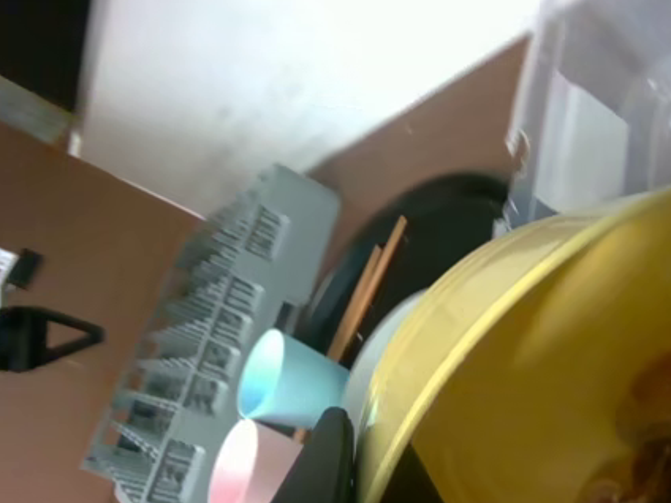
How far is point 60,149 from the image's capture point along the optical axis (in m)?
1.14

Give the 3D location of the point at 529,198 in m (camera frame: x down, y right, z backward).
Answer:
(-0.025, 0.090, -0.235)

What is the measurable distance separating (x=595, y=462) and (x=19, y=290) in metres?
0.62

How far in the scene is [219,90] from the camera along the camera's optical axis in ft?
2.46

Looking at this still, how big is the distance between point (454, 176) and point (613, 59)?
171 millimetres

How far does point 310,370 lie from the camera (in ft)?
1.40

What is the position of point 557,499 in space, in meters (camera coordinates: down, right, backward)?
(0.063, 0.056, -0.127)

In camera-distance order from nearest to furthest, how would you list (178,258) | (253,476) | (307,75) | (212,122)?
(253,476)
(307,75)
(212,122)
(178,258)

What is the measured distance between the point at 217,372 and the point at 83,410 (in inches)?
26.32

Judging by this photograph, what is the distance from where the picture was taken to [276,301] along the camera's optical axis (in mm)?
626

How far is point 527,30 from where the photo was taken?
0.48 meters

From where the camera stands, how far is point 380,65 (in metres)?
0.59

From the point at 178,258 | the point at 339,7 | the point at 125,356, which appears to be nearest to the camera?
the point at 339,7

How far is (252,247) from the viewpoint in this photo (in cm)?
62.7

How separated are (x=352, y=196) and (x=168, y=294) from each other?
526 millimetres

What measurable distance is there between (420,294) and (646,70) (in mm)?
232

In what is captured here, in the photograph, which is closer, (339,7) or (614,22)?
(614,22)

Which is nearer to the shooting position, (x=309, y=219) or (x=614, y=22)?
(x=614, y=22)

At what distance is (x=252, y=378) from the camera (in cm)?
46.8

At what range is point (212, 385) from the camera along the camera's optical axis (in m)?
0.58

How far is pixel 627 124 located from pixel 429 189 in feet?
0.68

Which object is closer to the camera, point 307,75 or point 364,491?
point 364,491

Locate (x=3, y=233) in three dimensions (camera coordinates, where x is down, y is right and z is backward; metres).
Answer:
(-0.037, -0.675, -1.071)
